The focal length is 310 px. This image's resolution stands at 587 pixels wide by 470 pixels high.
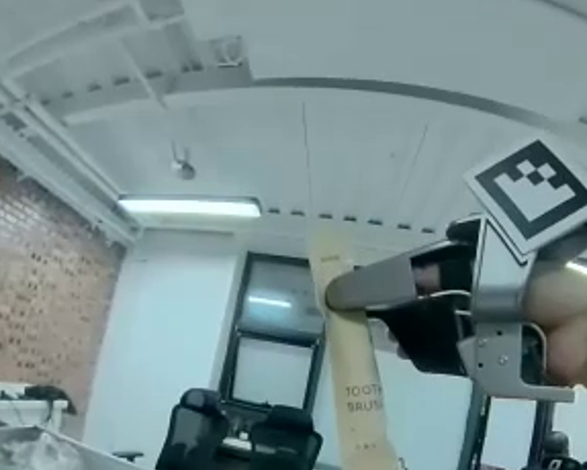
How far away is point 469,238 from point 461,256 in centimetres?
1.3

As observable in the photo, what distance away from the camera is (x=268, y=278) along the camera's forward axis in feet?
10.570

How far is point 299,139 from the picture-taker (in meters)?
2.207

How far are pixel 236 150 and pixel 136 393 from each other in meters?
2.380

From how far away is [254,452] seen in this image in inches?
64.17

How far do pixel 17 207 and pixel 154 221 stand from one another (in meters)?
1.357

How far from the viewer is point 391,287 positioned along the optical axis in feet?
0.686

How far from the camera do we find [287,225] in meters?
3.043

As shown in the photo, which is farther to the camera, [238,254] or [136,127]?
[238,254]

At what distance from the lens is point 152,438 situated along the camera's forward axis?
2234mm

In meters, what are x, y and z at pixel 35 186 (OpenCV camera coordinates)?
(-2.020, -0.545, 2.116)

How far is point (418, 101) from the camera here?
1.545 metres

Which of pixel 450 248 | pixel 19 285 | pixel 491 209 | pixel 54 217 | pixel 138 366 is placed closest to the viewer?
pixel 491 209

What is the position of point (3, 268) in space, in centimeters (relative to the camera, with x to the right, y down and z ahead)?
(-214.1, 7.2, 177.1)

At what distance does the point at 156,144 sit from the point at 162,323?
65.12 inches

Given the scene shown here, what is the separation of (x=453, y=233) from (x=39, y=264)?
9.530 ft

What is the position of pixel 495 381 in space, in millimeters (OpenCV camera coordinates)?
(126, 78, 157)

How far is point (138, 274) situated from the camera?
306.9 cm

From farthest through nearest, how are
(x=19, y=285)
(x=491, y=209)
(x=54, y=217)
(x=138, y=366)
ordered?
(x=138, y=366), (x=54, y=217), (x=19, y=285), (x=491, y=209)

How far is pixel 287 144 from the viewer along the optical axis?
2257 millimetres

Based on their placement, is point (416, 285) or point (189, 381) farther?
point (189, 381)

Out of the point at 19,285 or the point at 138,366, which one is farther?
the point at 138,366

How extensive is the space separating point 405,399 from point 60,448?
2.926 meters
